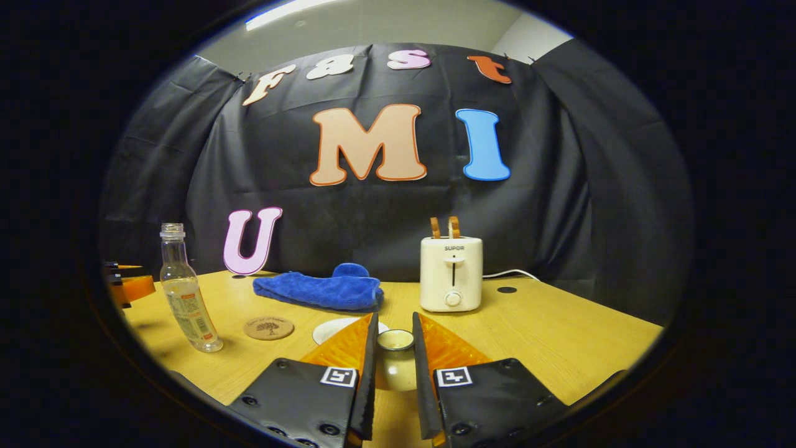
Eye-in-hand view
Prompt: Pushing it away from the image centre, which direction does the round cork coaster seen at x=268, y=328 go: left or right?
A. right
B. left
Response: B.

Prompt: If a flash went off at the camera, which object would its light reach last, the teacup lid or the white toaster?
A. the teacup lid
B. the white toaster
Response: B.

